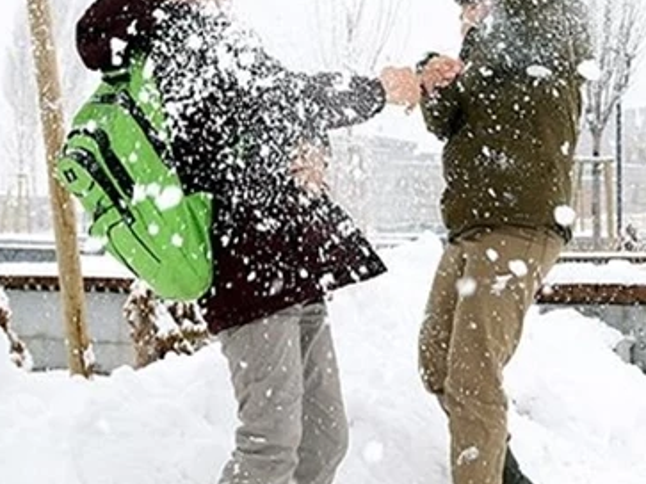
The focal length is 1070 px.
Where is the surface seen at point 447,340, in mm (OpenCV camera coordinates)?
(396, 314, 3382)

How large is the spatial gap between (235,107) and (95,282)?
4599 mm

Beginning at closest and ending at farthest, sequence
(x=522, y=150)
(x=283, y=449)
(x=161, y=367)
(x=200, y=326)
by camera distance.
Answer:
(x=283, y=449) < (x=522, y=150) < (x=161, y=367) < (x=200, y=326)

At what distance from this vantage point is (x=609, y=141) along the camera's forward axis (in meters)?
70.3

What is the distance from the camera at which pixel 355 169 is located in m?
13.0

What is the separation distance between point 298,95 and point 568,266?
477 cm

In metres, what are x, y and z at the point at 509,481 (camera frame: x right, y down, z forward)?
(0.60, 0.77, 3.43)

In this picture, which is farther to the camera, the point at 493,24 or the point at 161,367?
the point at 161,367

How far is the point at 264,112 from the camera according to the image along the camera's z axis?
2.62 meters

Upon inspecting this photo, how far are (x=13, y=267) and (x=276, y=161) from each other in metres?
5.72

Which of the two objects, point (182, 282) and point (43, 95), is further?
point (43, 95)

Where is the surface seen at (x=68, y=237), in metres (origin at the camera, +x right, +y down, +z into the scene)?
(-1.04, -0.02, 4.42)

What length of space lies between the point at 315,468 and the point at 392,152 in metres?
30.6

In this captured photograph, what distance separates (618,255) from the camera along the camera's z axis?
15.4m

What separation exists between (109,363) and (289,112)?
4624mm

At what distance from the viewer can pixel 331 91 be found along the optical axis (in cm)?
272

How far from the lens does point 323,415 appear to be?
110 inches

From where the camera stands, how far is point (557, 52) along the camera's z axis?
3.22 metres

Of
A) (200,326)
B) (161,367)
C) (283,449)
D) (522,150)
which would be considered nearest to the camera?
(283,449)

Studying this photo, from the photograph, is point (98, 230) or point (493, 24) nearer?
point (98, 230)

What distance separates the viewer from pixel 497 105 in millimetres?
3251

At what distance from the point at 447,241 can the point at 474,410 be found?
0.63 meters

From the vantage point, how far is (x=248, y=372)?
2.56 m
